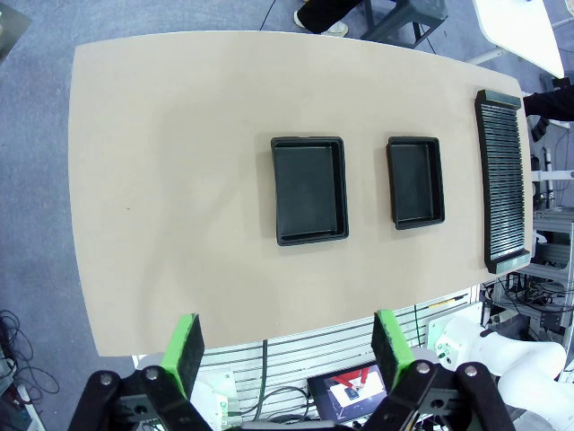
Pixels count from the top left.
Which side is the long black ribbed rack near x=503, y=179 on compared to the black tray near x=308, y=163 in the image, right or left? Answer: Right
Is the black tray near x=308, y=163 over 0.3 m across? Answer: No
